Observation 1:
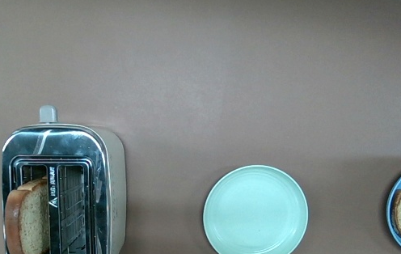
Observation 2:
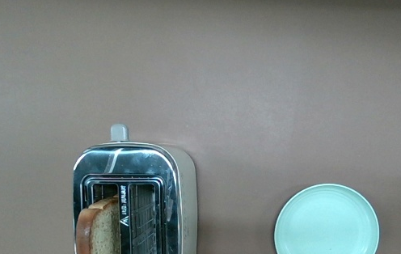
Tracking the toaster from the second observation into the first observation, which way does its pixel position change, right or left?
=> left
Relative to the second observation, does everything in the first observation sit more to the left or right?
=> left
